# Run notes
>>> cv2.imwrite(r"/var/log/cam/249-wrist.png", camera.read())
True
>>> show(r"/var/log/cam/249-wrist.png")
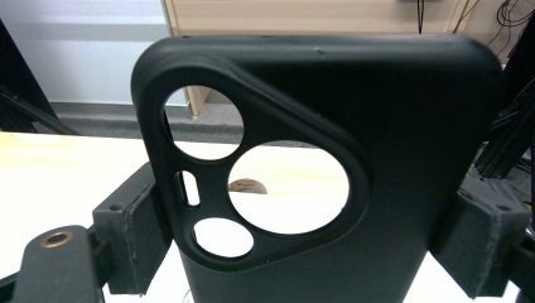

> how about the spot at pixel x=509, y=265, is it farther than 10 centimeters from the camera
no
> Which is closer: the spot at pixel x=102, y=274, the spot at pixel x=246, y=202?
The spot at pixel x=102, y=274 is closest.
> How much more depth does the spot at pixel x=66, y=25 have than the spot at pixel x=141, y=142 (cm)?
About 86.2 centimeters further away.
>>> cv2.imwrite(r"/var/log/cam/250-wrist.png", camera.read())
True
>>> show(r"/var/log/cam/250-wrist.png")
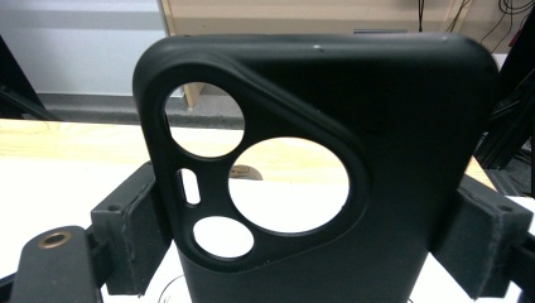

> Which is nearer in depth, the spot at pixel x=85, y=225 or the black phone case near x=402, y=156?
The black phone case near x=402, y=156, it seems.
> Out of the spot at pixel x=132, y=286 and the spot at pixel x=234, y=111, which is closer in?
The spot at pixel x=132, y=286.
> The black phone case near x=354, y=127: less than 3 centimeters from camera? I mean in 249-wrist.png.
no
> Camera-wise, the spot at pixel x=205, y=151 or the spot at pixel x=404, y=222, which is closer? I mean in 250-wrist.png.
The spot at pixel x=404, y=222 is closest.
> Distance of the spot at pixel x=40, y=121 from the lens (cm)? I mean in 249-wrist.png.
Roughly 121.6 centimeters.
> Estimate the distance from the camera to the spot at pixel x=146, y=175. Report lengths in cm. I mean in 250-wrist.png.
I'd say 7.5 centimeters.
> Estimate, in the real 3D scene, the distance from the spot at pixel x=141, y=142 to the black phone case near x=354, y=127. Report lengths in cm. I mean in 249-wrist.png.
About 36.2 centimeters apart.
